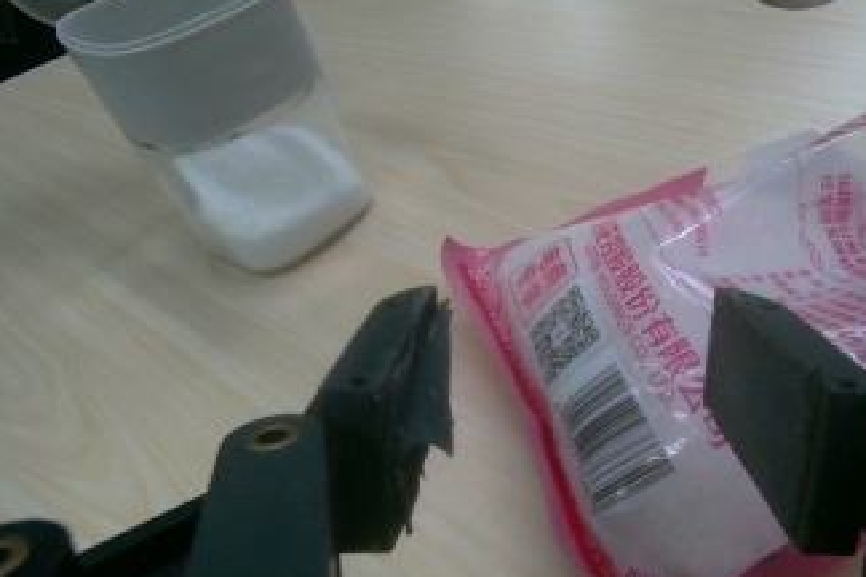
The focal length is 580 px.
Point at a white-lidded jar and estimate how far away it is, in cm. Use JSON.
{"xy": [188, 46], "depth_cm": 19.0}
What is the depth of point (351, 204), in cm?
26.9
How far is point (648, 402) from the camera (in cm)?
13.0
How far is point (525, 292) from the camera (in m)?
0.178
